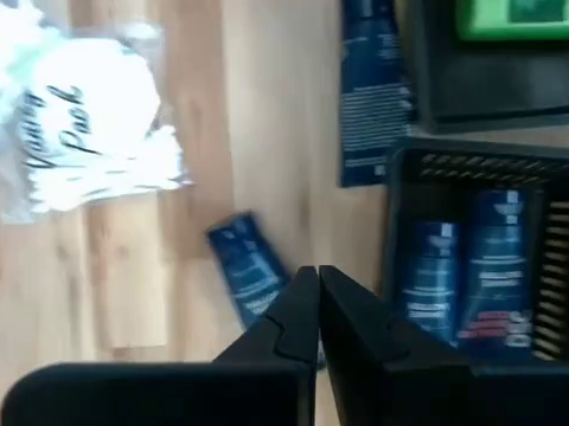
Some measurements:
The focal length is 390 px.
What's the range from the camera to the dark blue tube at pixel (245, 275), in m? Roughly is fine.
0.20
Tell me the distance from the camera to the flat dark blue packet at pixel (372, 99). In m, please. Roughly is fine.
0.20
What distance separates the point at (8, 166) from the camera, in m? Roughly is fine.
0.22
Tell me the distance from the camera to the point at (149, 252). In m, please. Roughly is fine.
0.22
